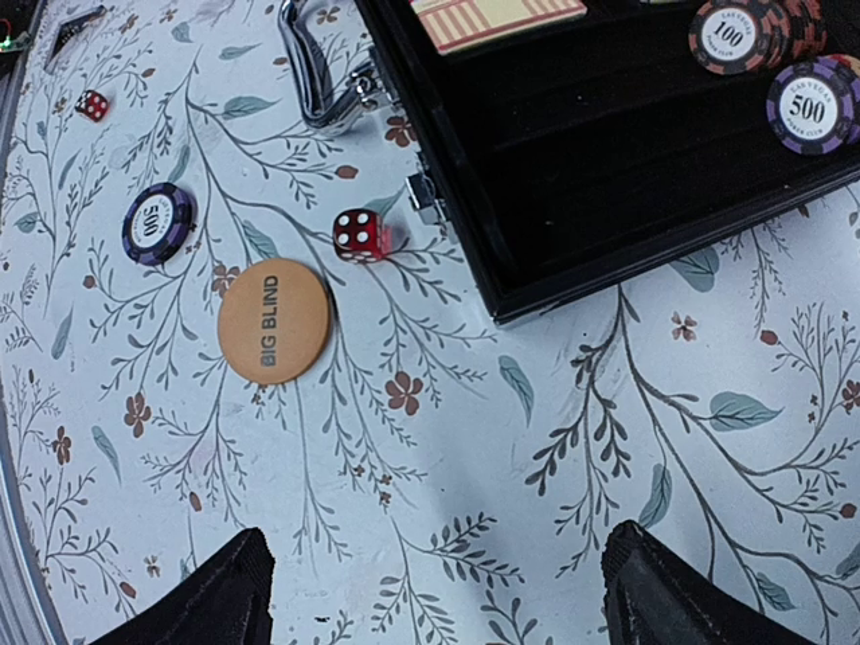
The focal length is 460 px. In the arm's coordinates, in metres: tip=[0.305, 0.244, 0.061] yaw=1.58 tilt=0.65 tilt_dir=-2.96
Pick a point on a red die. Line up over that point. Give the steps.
Red die: at (356, 227)
Where the gripper would land: (459, 505)
Error right in the picture ≈ -0.031 m
Error up in the picture ≈ 0.095 m
Picture right, in the arm's axes = (cos(yaw), sin(yaw)) = (cos(1.58), sin(1.58)) = (-0.009, 1.000)
Picture up, in the arm's axes = (-sin(yaw), cos(yaw)) = (-1.000, -0.009)
Move = error right × picture right + error up × picture up = -0.031 × (-0.009, 1.000) + 0.095 × (-1.000, -0.009) = (-0.095, -0.032) m
New position = tip + move = (0.305, 0.244) + (-0.095, -0.032) = (0.210, 0.212) m
Distance to move = √((-0.095)² + (-0.032)²) = 0.100 m
Lined up before moving (within 0.02 m)? 0.100 ≥ 0.02, so no
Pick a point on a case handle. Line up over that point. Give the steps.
Case handle: at (329, 114)
Where the gripper would land: (459, 505)
Error right in the picture ≈ -0.045 m
Error up in the picture ≈ 0.144 m
Picture right, in the arm's axes = (cos(yaw), sin(yaw)) = (cos(1.58), sin(1.58)) = (-0.009, 1.000)
Picture up, in the arm's axes = (-sin(yaw), cos(yaw)) = (-1.000, -0.009)
Move = error right × picture right + error up × picture up = -0.045 × (-0.009, 1.000) + 0.144 × (-1.000, -0.009) = (-0.144, -0.046) m
New position = tip + move = (0.305, 0.244) + (-0.144, -0.046) = (0.161, 0.198) m
Distance to move = √((-0.144)² + (-0.046)²) = 0.151 m
Lined up before moving (within 0.02 m)? 0.151 ≥ 0.02, so no
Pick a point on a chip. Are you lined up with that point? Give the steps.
Chip: at (159, 221)
Where the gripper would land: (459, 505)
Error right in the picture ≈ -0.131 m
Error up in the picture ≈ 0.115 m
Picture right, in the arm's axes = (cos(yaw), sin(yaw)) = (cos(1.58), sin(1.58)) = (-0.009, 1.000)
Picture up, in the arm's axes = (-sin(yaw), cos(yaw)) = (-1.000, -0.009)
Move = error right × picture right + error up × picture up = -0.131 × (-0.009, 1.000) + 0.115 × (-1.000, -0.009) = (-0.114, -0.132) m
New position = tip + move = (0.305, 0.244) + (-0.114, -0.132) = (0.191, 0.112) m
Distance to move = √((-0.114)² + (-0.132)²) = 0.174 m
Lined up (within 0.02 m)? 0.174 ≥ 0.02, so no
